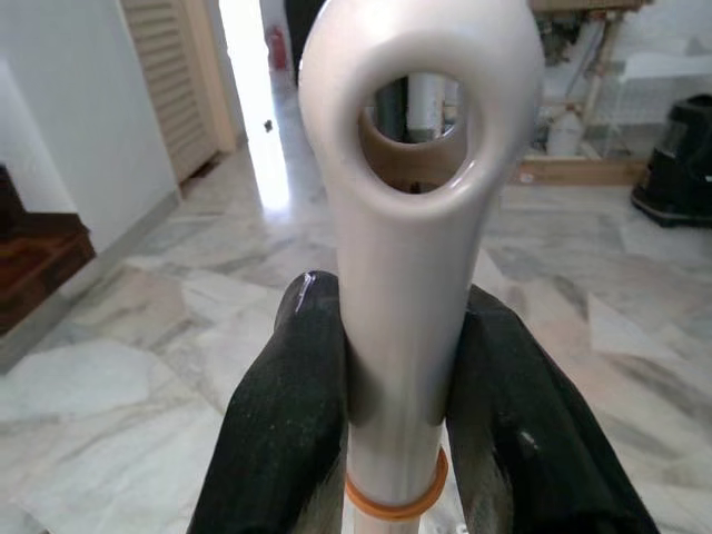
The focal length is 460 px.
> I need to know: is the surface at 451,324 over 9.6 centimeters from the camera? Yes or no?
no
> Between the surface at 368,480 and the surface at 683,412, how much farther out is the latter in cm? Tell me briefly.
89.2 centimeters more distance.
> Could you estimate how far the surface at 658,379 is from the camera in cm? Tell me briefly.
105.8 centimeters, roughly.
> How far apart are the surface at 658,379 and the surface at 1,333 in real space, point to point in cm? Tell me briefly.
Roughly 165.5 centimeters.
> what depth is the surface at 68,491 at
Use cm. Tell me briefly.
91.6 centimeters from the camera.
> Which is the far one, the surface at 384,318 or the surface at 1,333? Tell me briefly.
The surface at 1,333.
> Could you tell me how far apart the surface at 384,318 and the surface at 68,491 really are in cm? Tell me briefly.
Somewhere around 113.0 centimeters.
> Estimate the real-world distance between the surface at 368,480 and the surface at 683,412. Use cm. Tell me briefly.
approx 116.6 centimeters
